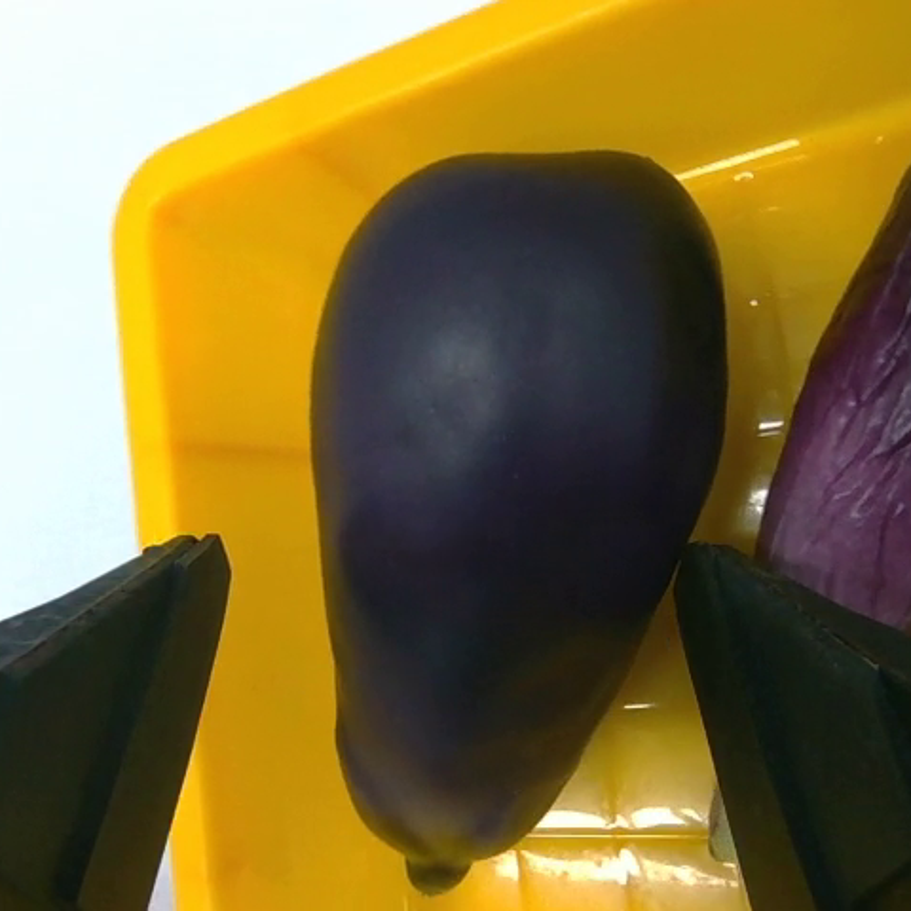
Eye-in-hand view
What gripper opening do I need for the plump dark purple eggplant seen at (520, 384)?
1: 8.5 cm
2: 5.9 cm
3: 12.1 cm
2: 5.9 cm
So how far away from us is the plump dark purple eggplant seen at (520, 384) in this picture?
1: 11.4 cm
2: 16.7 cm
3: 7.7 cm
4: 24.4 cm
1: 11.4 cm
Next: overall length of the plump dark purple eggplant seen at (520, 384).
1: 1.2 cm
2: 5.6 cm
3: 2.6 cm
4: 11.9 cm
4: 11.9 cm
